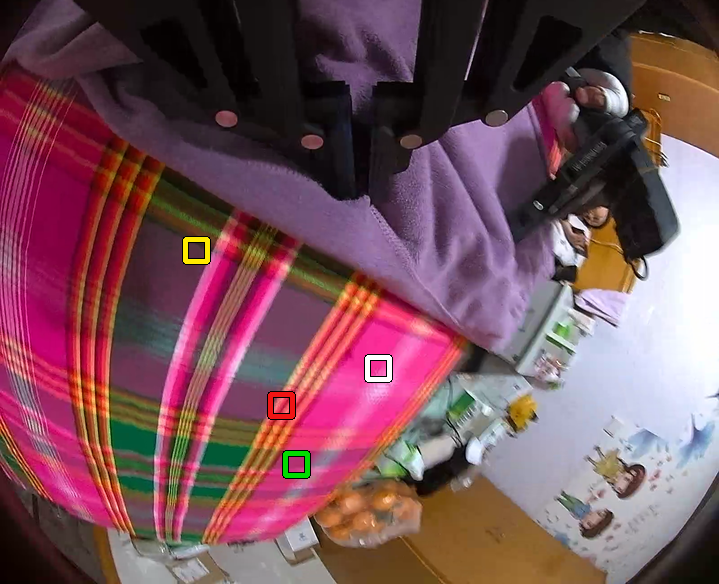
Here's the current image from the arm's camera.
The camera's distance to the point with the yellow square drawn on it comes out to 11 centimetres.
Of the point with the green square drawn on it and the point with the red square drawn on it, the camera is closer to the point with the red square drawn on it.
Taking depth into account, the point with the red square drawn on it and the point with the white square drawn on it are 8 centimetres apart.
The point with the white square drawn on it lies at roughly 21 centimetres from the camera.
